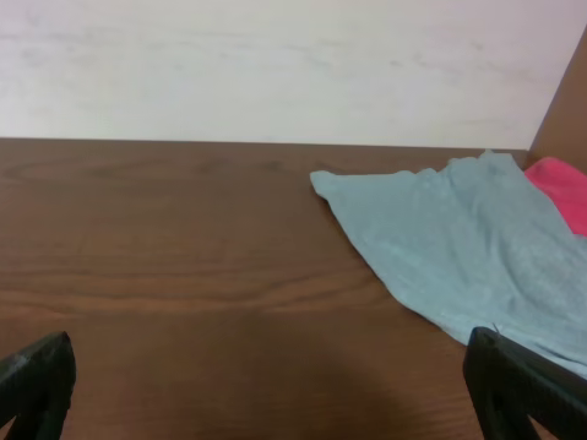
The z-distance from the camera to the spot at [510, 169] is 20.9 inches.
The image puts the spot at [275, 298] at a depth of 13.4 inches.
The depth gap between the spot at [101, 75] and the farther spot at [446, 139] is 4.6 inches.
